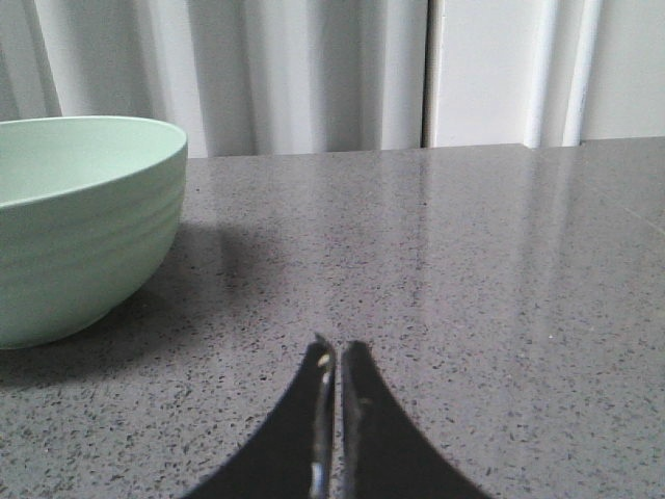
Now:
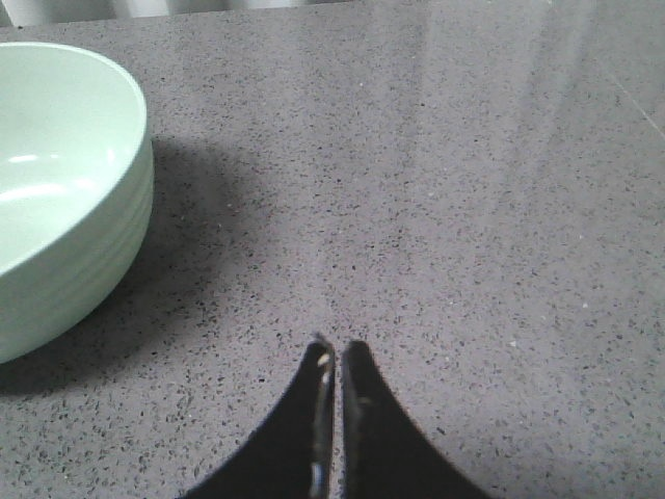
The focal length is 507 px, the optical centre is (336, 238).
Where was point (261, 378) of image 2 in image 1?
[263, 377]
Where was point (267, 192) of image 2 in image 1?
[281, 254]
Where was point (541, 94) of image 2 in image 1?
[531, 198]
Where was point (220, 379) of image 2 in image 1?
[221, 378]
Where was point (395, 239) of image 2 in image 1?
[400, 283]
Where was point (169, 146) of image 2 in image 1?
[196, 226]
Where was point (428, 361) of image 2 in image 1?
[435, 366]
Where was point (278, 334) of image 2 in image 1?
[283, 345]
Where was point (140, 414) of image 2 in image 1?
[135, 402]
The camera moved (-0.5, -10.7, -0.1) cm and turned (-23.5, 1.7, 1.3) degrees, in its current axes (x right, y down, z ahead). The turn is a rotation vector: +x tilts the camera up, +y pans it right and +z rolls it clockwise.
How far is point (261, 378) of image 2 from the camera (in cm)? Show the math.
Same point in image 1: (263, 377)
Lens distortion: small
Corrected for the turn = (263, 377) rotated by (23.5, -1.7, -1.3) degrees = (250, 167)
Shift in y = 167 − 378 = -211 px
Pixels from centre = 167 − 238 = -71 px
Depth = (focal length × move down − pixels from centre × move ahead) ÷ shift = (507 × (-10.7) − (-71) × (-0.1)) ÷ (-211) = (-5424.9 − 7.1) ÷ (-211) = -5432 ÷ (-211) = 25.7 cm
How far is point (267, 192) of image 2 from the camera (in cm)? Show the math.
Same point in image 1: (281, 254)
Lens distortion: small
Corrected for the turn = (281, 254) rotated by (23.5, -1.7, -1.3) degrees = (259, 38)
Shift in y = 38 − 192 = -154 px
Pixels from centre = 38 − 238 = -200 px
Depth = (focal length × move down − pixels from centre × move ahead) ÷ shift = (507 × (-10.7) − (-200) × (-0.1)) ÷ (-154) = (-5424.9 − 20) ÷ (-154) = -5444.9 ÷ (-154) = 35.4 cm
